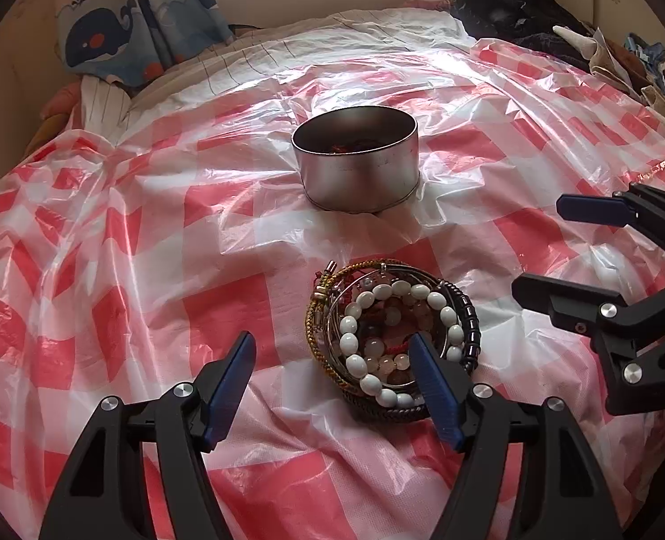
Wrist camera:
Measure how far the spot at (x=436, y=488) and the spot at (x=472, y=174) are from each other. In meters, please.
0.215 m.
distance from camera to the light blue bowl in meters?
No light blue bowl in view.
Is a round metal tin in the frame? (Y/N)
Y.
